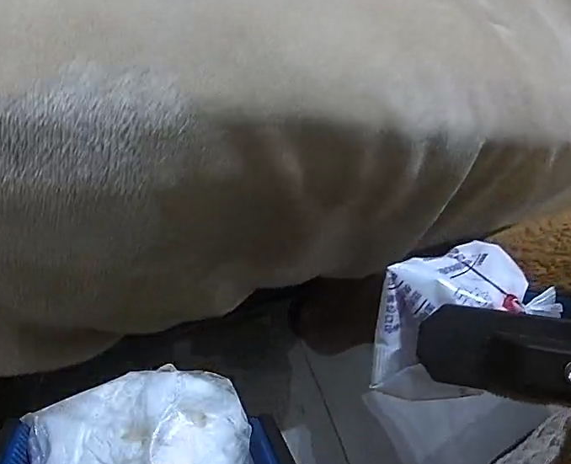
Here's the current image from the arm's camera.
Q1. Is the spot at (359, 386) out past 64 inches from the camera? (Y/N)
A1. N

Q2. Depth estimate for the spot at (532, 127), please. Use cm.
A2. 29.7 centimetres

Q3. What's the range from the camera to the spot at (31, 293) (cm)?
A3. 15.2 centimetres

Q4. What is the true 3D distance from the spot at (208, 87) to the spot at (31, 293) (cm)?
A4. 8.6 centimetres

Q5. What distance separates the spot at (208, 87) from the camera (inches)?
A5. 5.6 inches

